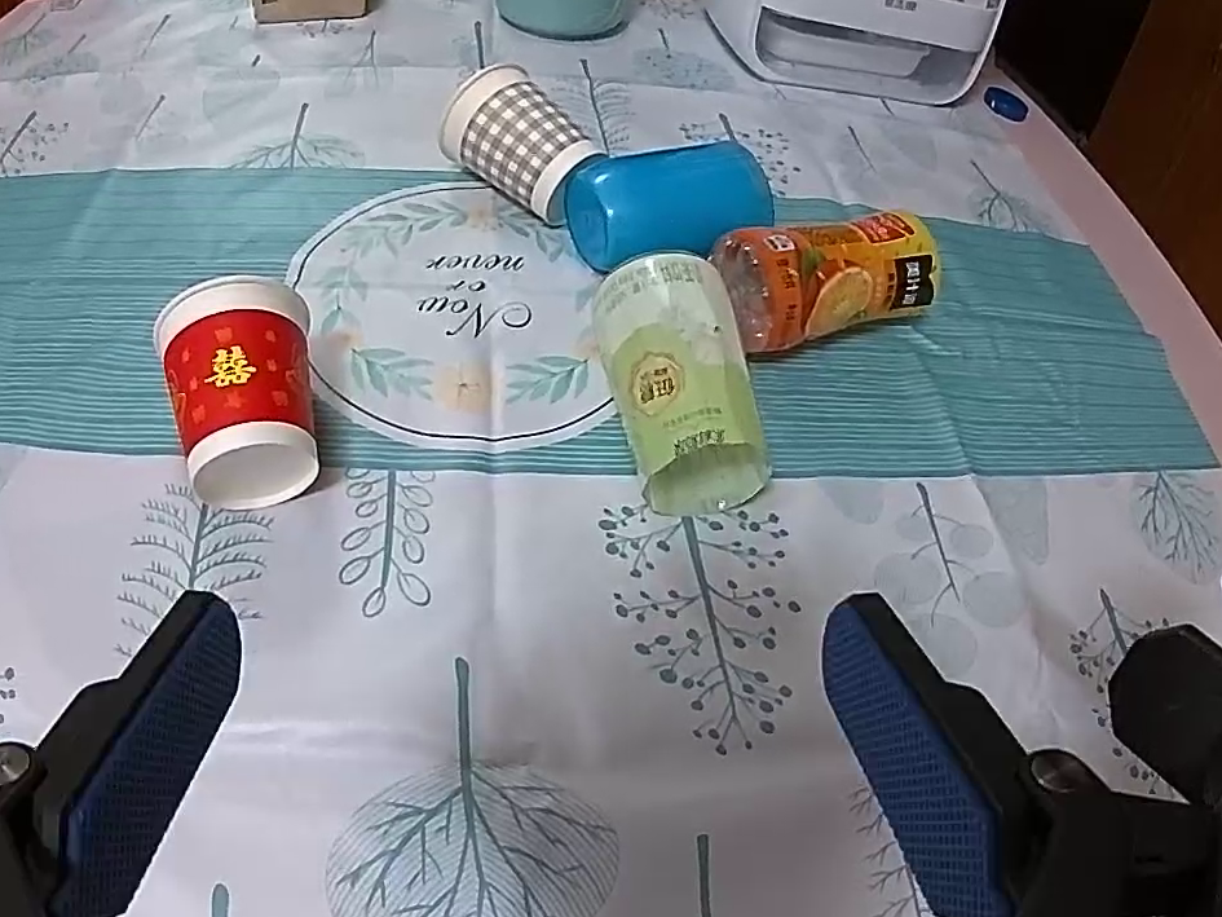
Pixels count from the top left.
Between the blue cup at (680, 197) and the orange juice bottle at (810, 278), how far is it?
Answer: About 0.084 meters, straight-line.
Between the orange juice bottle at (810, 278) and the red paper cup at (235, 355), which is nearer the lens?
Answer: The red paper cup, I think.
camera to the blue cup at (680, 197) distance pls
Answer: 0.407 meters or so.
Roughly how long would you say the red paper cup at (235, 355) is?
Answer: 0.095 meters end to end.
